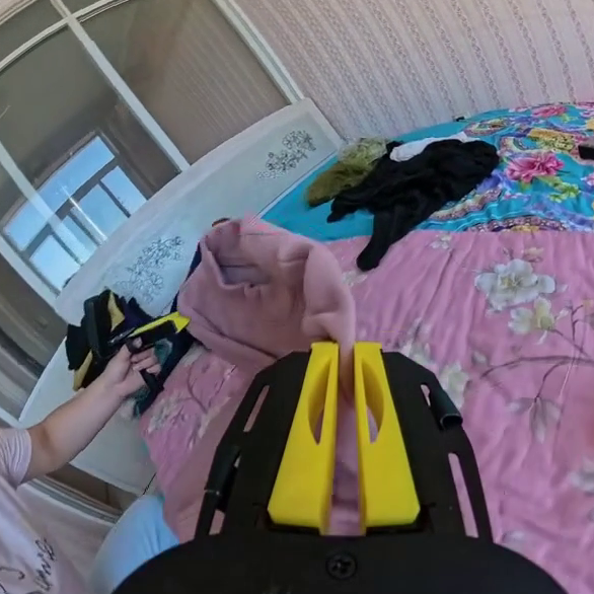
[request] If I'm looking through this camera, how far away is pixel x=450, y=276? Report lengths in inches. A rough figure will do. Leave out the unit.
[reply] 16
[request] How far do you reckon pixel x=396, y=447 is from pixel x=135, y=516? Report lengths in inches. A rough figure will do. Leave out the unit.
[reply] 27
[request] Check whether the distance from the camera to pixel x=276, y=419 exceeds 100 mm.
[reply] No
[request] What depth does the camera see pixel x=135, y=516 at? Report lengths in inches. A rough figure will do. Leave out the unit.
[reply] 17
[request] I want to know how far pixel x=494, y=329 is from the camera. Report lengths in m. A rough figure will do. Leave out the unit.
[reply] 0.29
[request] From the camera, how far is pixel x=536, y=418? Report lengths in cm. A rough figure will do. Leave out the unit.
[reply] 20
